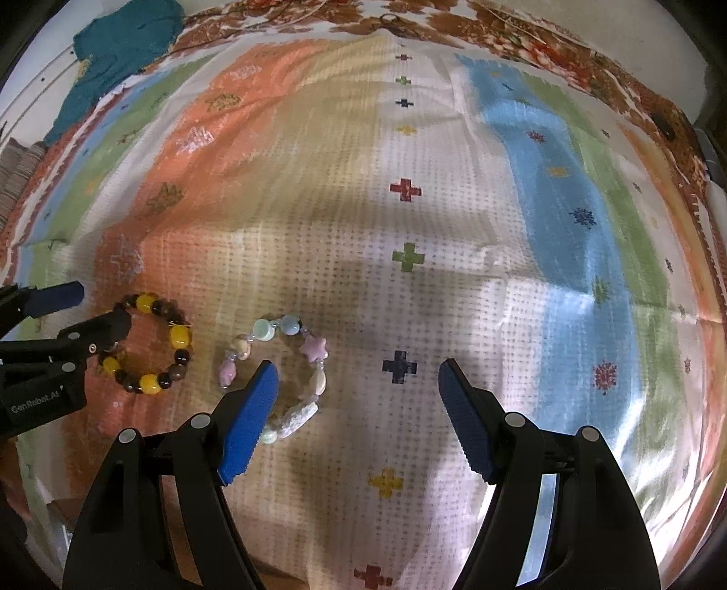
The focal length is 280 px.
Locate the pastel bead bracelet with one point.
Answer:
(282,371)

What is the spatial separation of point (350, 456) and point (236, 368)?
73mm

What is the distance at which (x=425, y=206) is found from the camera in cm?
16.4

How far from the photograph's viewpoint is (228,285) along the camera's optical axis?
146 mm

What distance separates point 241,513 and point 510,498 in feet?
0.435

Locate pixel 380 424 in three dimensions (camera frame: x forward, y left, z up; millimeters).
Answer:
(121, -8, -60)

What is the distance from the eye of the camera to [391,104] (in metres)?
0.207

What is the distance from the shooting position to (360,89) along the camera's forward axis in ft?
0.714

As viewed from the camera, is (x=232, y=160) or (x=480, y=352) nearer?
(x=480, y=352)

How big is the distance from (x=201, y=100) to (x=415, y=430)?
36.8 cm

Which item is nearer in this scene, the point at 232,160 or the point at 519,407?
the point at 519,407

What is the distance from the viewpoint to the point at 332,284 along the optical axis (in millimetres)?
144

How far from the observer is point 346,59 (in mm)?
242

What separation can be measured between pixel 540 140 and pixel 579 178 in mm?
56

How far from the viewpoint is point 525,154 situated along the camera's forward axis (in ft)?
0.630

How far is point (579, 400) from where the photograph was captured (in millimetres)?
122

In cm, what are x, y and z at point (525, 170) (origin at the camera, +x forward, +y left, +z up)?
(18.3, -13.2, 10.3)

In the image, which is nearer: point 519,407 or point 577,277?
point 519,407
